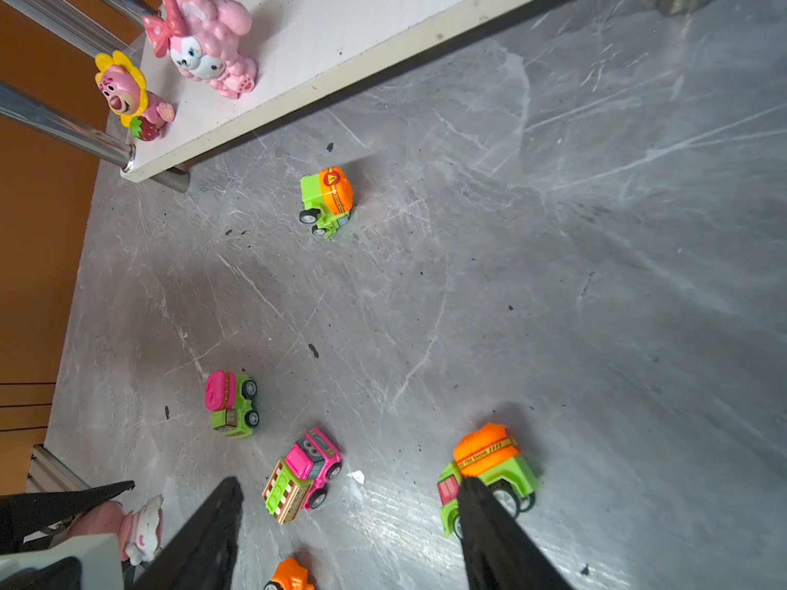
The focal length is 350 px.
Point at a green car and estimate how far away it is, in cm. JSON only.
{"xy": [229, 393], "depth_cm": 28.0}
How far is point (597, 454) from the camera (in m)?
0.158
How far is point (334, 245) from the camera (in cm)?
27.4
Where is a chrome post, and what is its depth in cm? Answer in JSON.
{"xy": [45, 118], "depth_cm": 32.2}
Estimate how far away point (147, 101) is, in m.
0.311
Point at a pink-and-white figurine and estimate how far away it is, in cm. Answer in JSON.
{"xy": [202, 28], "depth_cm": 21.5}
